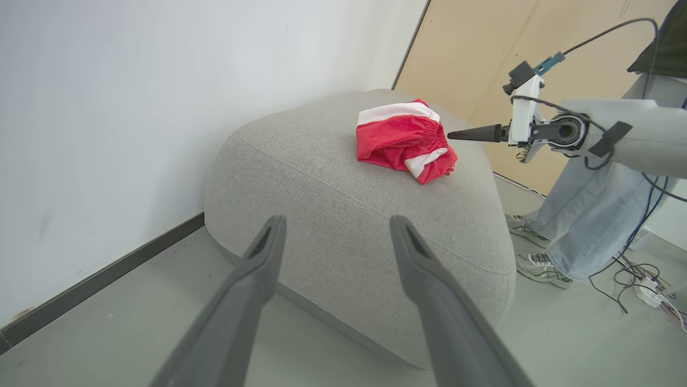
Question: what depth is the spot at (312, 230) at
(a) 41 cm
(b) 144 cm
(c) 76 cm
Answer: a

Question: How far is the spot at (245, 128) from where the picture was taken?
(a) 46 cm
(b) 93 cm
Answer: a

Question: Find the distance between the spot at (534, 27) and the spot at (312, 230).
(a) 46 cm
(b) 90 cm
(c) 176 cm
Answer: c

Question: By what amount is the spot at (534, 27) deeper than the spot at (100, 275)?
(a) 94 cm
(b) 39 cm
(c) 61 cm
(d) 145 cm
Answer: a

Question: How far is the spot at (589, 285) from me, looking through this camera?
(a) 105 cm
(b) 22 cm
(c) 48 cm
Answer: a

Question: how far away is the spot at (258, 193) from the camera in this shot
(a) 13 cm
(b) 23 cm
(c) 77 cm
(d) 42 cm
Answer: d

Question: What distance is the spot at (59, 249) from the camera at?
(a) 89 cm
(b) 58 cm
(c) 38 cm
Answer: c

